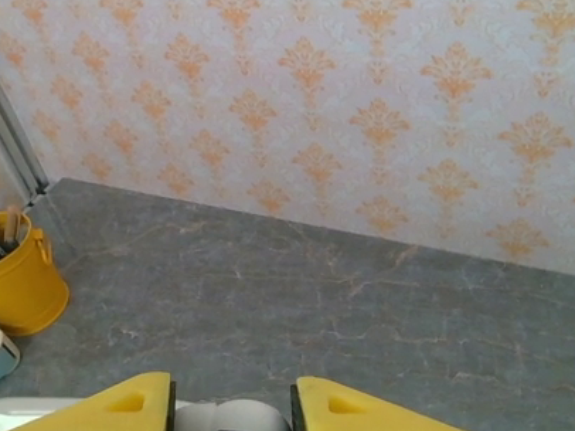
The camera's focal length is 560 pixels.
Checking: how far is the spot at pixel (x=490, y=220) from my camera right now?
Estimated at 60 cm.
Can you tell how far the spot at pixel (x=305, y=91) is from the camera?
Roughly 58 cm from the viewpoint.
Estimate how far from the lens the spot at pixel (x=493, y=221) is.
60 cm, roughly.
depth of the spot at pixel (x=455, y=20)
Close to 47 cm.
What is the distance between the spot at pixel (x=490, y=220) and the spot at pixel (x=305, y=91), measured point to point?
24 cm or so.
